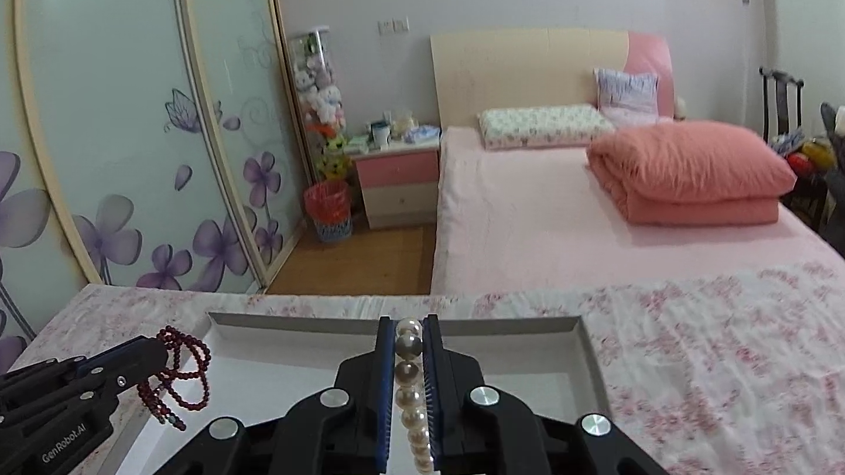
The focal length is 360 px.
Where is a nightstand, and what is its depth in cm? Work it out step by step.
Position in the image: (397, 177)
Edge pixels: (395, 142), (404, 225)
Span in the image = sqrt((404 - 395)**2 + (225 - 142)**2) = 83 px
Physical span ~ 46.1 cm
Distance = focal length * physical span / span in the image = 360 * 46.1 / 83 = 200.0 cm
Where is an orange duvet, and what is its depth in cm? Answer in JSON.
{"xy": [697, 171], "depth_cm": 78.4}
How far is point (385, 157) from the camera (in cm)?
186.1
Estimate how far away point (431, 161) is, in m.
1.835
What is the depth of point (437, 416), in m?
0.072
